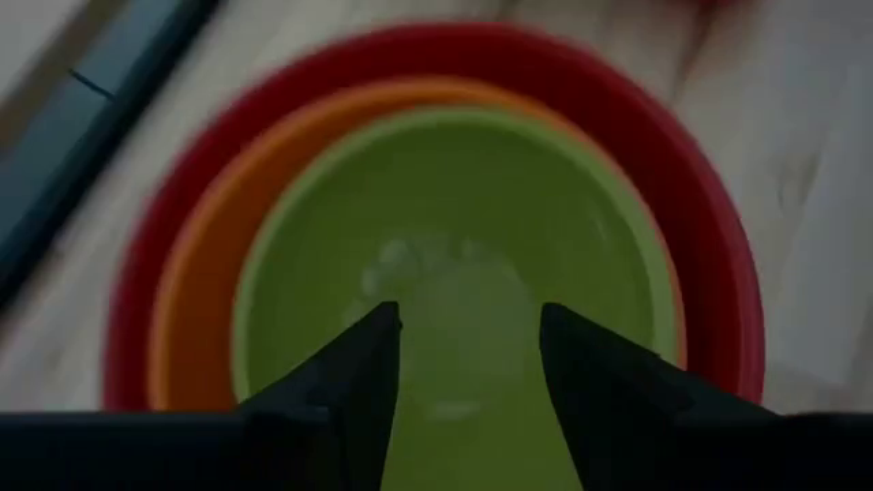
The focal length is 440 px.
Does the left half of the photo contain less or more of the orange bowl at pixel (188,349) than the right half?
More.
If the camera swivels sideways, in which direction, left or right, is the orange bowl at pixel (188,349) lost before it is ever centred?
Right.
